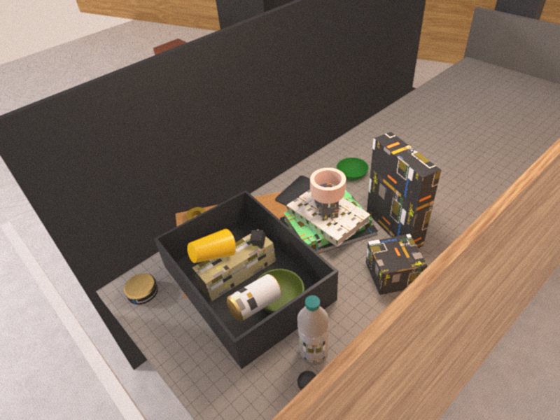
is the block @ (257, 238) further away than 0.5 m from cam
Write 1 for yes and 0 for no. 1
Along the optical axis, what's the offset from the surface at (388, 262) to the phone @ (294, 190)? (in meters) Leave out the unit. 0.35
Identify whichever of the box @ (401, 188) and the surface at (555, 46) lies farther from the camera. surface at (555, 46)
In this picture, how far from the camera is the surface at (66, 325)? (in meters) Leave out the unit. 0.75
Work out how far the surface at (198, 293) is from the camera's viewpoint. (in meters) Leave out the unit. 1.03
